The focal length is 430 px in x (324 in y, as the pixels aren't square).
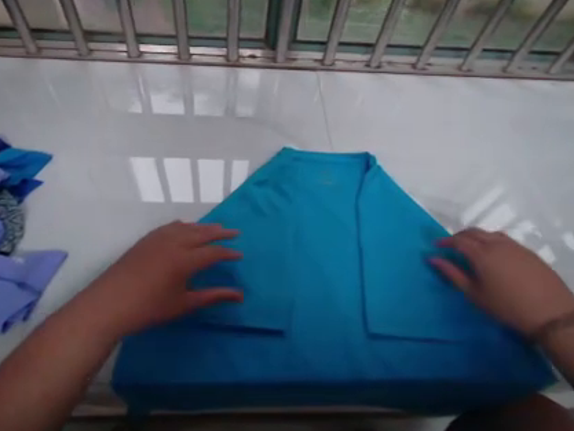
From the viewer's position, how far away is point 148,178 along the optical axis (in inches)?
53.69

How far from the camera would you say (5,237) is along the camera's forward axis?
22.03 inches

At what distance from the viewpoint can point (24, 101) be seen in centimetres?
96.4

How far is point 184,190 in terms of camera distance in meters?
1.430

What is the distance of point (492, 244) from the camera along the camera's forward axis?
50.1 centimetres

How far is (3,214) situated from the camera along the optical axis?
55.7 centimetres

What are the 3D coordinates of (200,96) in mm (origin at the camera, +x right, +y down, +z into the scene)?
(-202, -359, 927)

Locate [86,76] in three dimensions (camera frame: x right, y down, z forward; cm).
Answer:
(-43.2, -38.4, 83.3)

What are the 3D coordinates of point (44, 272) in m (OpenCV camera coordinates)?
(-0.287, 0.080, 0.547)

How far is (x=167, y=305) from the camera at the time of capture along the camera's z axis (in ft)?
1.506

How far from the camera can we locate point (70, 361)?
38.8 centimetres

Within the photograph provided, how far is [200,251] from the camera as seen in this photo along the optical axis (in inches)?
19.32
